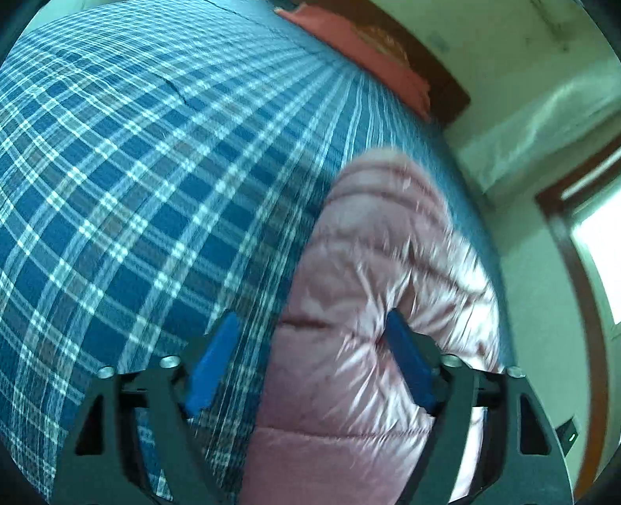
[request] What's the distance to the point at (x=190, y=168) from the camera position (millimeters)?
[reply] Roughly 163 mm from the viewpoint.
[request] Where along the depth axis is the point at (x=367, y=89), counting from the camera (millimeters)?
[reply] About 659 mm.
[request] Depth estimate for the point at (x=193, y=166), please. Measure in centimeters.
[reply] That's 16.5 cm.
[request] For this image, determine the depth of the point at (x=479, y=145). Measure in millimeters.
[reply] 702 mm from the camera.
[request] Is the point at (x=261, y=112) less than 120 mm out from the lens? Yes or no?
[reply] No
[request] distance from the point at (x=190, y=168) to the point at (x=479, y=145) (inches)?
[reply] They're about 38.4 in apart.
